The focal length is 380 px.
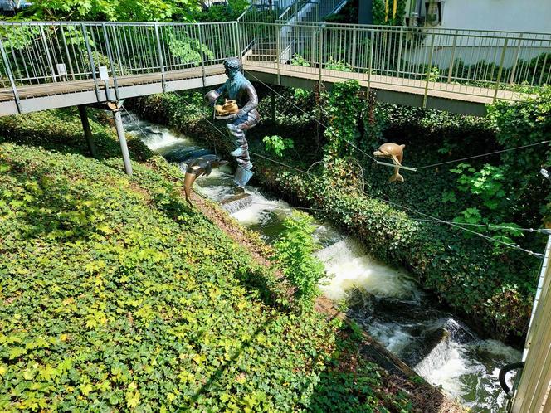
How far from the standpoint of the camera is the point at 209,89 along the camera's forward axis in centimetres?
1544

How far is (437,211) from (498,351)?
11.4 feet

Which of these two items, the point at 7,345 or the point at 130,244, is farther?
the point at 130,244

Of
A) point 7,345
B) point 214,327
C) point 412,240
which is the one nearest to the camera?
point 7,345

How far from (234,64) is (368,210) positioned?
5313 millimetres

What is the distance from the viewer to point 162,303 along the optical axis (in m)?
6.39

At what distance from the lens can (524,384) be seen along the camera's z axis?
8.52 feet

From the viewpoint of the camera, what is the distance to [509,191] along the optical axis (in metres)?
8.66

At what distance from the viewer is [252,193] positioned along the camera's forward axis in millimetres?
12922

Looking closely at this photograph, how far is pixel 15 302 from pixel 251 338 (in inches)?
142

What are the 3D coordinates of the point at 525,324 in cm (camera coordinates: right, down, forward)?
(504, 238, 761)

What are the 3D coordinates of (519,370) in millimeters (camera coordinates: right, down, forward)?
(1820, 1220, 2812)

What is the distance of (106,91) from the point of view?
9.76m

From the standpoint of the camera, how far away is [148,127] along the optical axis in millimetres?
17125

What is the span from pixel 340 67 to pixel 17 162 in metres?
9.07

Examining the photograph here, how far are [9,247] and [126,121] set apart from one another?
1228 cm

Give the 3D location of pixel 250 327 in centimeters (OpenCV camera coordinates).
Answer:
(-43, 207, 649)

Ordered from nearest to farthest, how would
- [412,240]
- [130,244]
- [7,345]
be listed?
[7,345]
[130,244]
[412,240]

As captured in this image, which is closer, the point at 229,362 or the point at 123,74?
the point at 229,362

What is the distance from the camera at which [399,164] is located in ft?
22.8

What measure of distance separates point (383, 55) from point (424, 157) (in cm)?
311

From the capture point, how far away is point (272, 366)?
592 cm

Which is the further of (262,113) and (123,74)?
(262,113)
